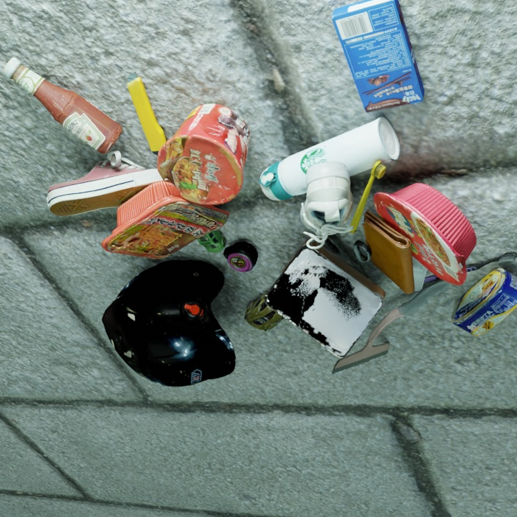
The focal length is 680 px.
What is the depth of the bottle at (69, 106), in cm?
110.8
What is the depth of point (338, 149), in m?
1.016
